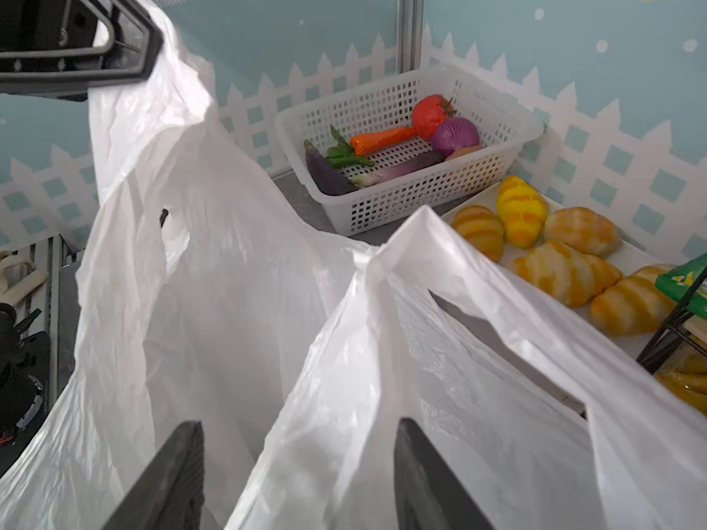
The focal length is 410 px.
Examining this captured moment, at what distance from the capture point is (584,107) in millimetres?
570

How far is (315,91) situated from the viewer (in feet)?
2.469

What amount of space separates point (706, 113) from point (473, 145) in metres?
0.270

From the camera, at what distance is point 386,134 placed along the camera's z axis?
728 mm

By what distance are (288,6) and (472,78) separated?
332 millimetres

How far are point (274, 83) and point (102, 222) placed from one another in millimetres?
651

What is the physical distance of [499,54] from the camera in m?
0.641

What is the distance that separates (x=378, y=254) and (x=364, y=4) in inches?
27.77

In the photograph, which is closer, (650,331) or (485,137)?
(650,331)

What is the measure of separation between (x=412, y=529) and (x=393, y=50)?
83.6 centimetres

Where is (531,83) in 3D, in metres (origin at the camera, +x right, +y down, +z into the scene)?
(0.261, -0.255, 0.620)

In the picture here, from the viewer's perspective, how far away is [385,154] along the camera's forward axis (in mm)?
730

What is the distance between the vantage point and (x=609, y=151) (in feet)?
1.872

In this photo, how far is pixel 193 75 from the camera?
4.14 inches

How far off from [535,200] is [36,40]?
1.934ft

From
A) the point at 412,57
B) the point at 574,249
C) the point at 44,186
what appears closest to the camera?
the point at 574,249

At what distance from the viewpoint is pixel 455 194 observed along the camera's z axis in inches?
25.00

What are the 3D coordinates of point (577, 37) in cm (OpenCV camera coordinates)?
(28.4, -27.6, 53.6)

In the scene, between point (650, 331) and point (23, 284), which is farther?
point (23, 284)

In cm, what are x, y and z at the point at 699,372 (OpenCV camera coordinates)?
(29.1, 8.2, 40.2)

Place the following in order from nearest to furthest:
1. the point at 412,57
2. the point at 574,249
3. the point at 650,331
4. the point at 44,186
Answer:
the point at 650,331, the point at 574,249, the point at 44,186, the point at 412,57

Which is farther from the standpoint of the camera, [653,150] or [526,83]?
[526,83]

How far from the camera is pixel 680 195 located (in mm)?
523
